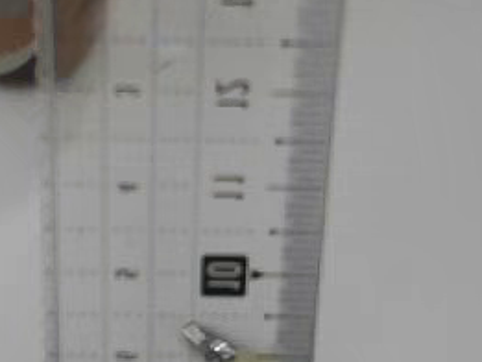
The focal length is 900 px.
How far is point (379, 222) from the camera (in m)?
0.304
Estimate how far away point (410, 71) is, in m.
0.328
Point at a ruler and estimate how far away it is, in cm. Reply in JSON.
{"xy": [194, 181], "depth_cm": 9.5}
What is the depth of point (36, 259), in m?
0.282
